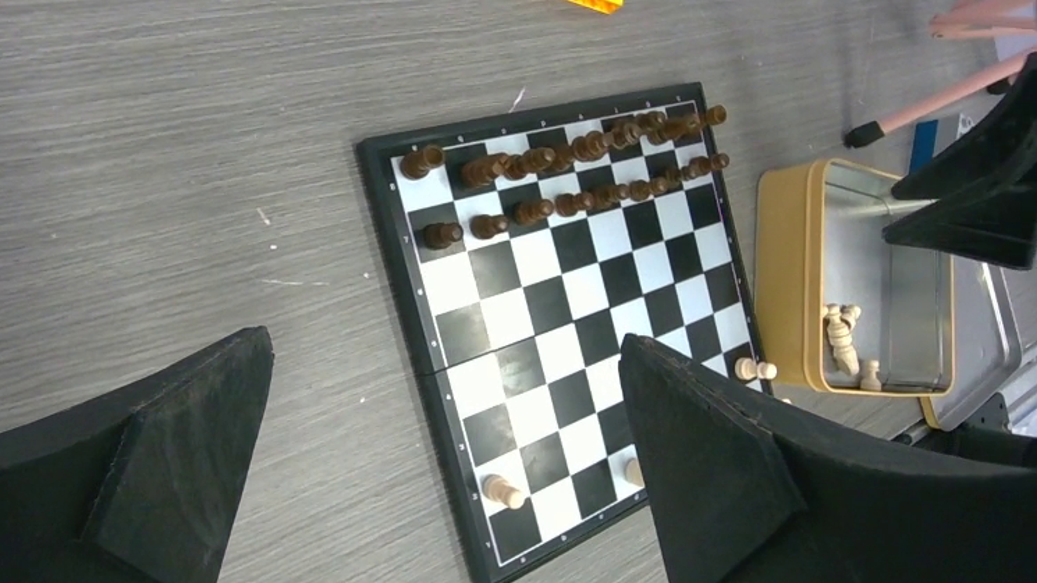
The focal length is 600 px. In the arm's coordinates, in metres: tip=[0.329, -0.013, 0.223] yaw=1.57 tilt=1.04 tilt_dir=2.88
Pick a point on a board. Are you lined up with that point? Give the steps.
Board: pixel (521, 302)
Spot straight below the gripper: (297, 338)
Error right in the image ≈ 0.137 m
Error up in the image ≈ 0.023 m
Image right, in the arm's axes = (cos(yaw), sin(yaw)) = (cos(1.57), sin(1.57)) = (0.001, 1.000)
Image up, in the arm's axes = (-sin(yaw), cos(yaw)) = (-1.000, 0.001)
Move = error right × image right + error up × image up = 0.137 × (0.001, 1.000) + 0.023 × (-1.000, 0.001) = (-0.023, 0.137) m
Target = tip + move = (0.329, -0.013) + (-0.023, 0.137) = (0.306, 0.124) m
Length of the move = √((-0.023)² + 0.137²) = 0.139 m
Lined up (within 0.02 m)? 0.139 ≥ 0.02, so no
